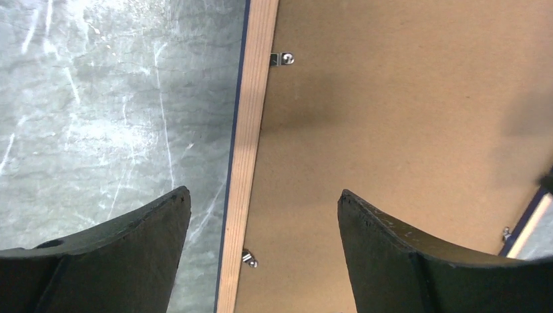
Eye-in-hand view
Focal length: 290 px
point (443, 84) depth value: 216 mm.
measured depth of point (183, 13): 164 mm.
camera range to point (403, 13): 185 mm.
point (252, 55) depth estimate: 166 mm.
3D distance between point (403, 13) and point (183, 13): 137 mm.
